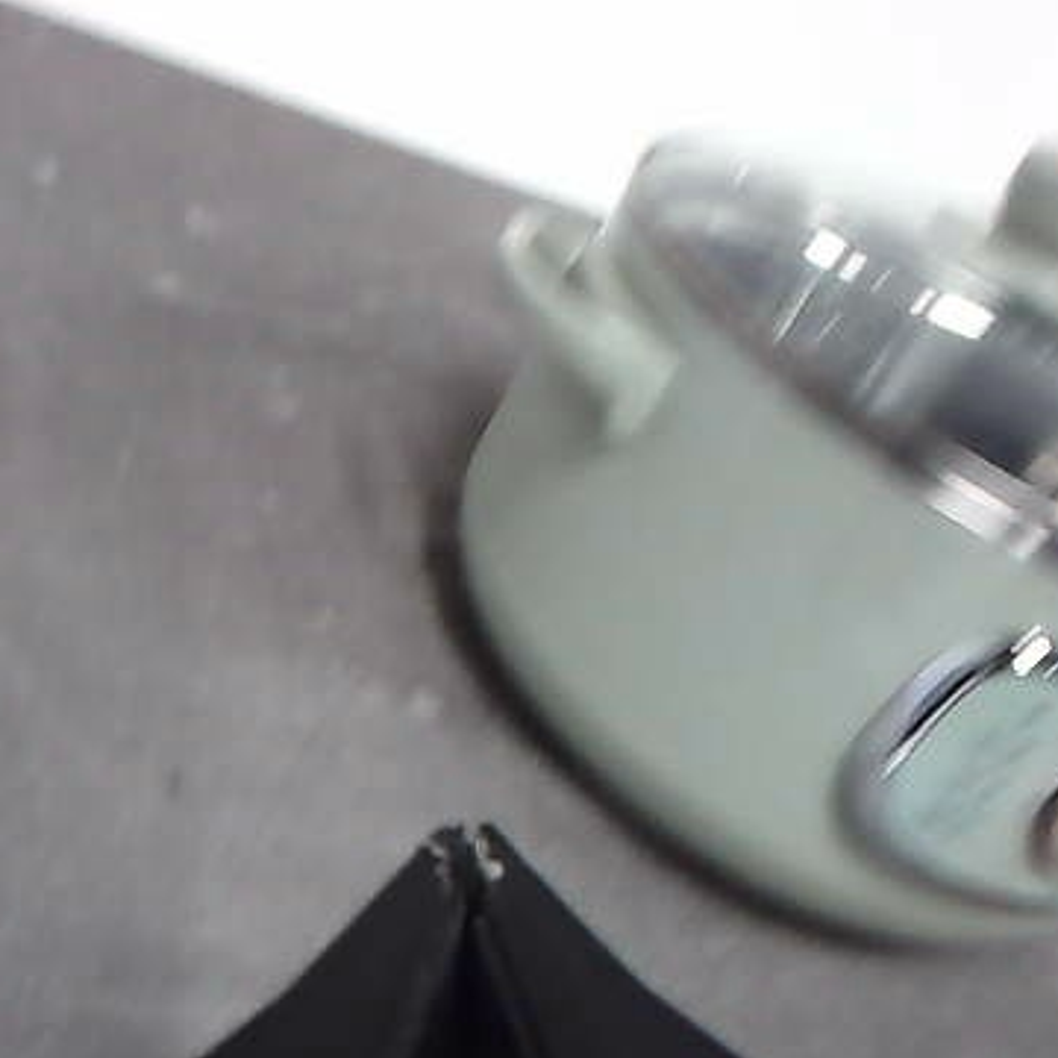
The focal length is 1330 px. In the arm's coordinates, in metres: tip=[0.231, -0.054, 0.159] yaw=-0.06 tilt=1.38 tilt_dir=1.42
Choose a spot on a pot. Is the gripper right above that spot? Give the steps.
Pot: at (886, 659)
Where the gripper would land: below the picture
Offset right in the picture: about 0.127 m
Offset up in the picture: about 0.164 m
Picture right, in the arm's axes = (cos(yaw), sin(yaw)) = (cos(-0.06), sin(-0.06)) = (0.998, -0.060)
Picture up, in the arm's axes = (-sin(yaw), cos(yaw)) = (0.060, 0.998)
Move = offset right * picture right + offset up * picture up = 0.127 * (0.998, -0.060) + 0.164 * (0.060, 0.998) = (0.137, 0.156) m
Target = tip + move = (0.231, -0.054) + (0.137, 0.156) = (0.368, 0.102) m
Length of the move = sqrt(0.137^2 + 0.156^2) = 0.208 m
Lined up (within 0.02 m)? 0.208 >= 0.02, so no
